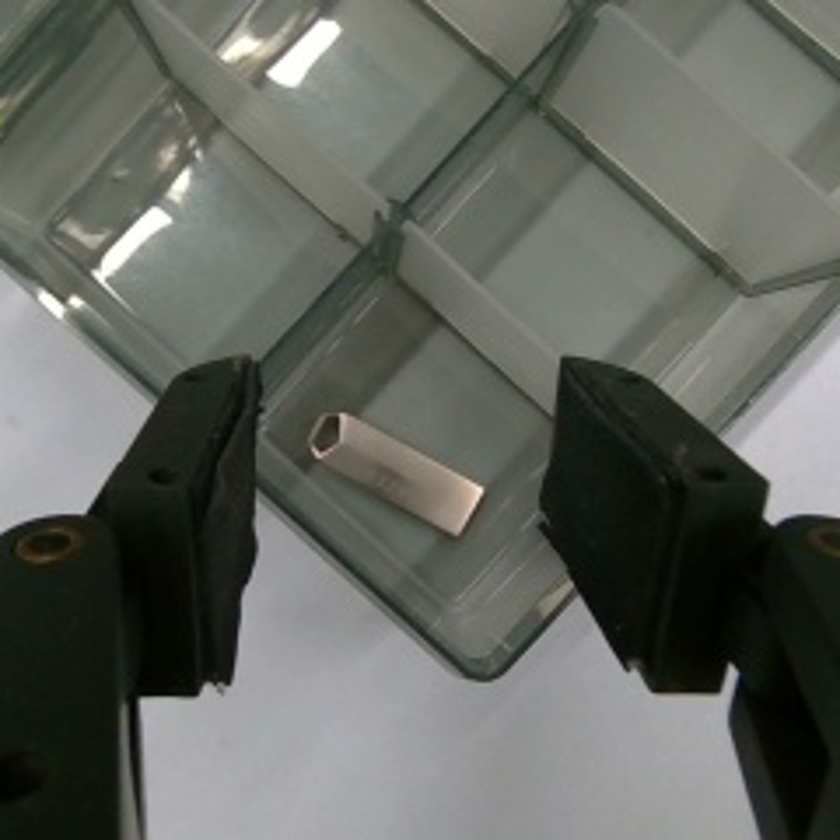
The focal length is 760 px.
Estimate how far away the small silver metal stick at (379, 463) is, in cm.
16.6
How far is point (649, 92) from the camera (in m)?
0.13
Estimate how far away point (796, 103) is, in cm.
16.4
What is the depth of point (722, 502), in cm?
6.8
